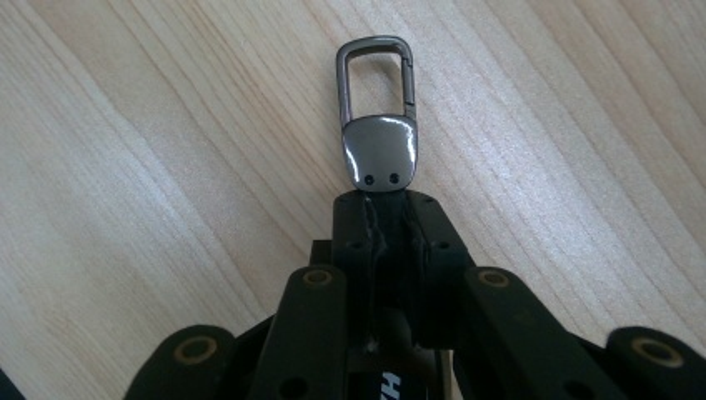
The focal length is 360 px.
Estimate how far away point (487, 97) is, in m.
0.11
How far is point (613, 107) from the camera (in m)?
0.11
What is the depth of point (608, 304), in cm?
11.4
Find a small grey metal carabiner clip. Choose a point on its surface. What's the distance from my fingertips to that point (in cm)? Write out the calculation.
Where the fingertips would meet: pixel (381, 220), depth ≈ 11.2 cm
Small grey metal carabiner clip: pixel (378, 135), depth ≈ 8.5 cm
Forward = object depth − fingertip depth = 8.5 − 11.2 = -2.7 cm
Right of the fingertips ≈ -0.3 cm
Down from the fingertips ≈ -2.2 cm
Total distance = √(forward² + right² + down²) = √((-2.7)² + (-0.3)² + (-2.2)²) = 3.5 cm
